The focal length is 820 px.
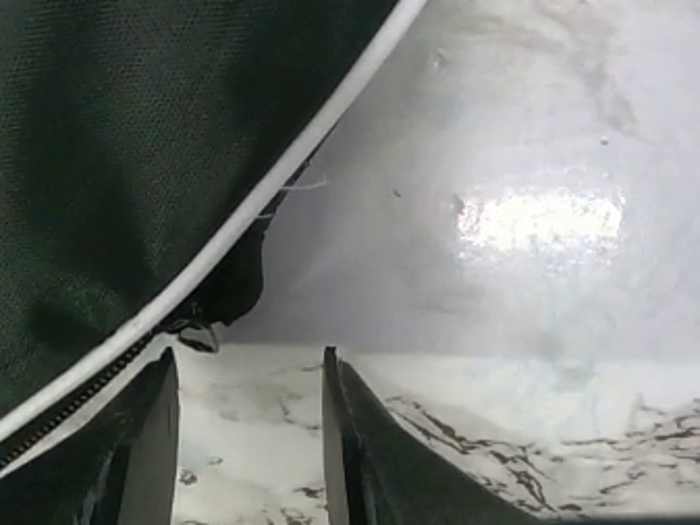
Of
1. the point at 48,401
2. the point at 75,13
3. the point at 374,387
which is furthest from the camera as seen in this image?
the point at 374,387

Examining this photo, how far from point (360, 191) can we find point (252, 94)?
0.112 feet

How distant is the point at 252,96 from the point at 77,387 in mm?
57

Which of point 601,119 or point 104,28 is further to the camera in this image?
point 601,119

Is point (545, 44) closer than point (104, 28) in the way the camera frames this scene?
No

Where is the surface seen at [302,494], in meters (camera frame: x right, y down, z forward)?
(-0.011, 0.051, 0.177)

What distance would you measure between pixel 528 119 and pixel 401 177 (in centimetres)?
2.3

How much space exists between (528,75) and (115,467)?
0.297 feet

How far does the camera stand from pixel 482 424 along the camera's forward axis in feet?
0.549

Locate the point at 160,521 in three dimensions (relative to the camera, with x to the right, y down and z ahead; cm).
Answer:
(-2.8, 3.9, 12.0)

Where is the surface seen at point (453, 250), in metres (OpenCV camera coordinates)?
(0.019, -0.002, 0.151)

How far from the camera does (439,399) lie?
0.165 m

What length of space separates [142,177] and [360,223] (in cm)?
4.3

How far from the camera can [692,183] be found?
144 mm

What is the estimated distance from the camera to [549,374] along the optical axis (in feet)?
0.531

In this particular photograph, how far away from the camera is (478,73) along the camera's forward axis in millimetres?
137

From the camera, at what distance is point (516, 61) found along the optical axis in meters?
0.136

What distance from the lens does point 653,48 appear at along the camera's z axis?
135 millimetres

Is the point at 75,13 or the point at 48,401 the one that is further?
the point at 48,401

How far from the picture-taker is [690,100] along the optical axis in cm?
13.8

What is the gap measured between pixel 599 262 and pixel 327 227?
50 millimetres

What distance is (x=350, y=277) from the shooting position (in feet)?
0.504

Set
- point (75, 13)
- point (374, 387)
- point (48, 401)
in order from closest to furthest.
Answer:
1. point (75, 13)
2. point (48, 401)
3. point (374, 387)
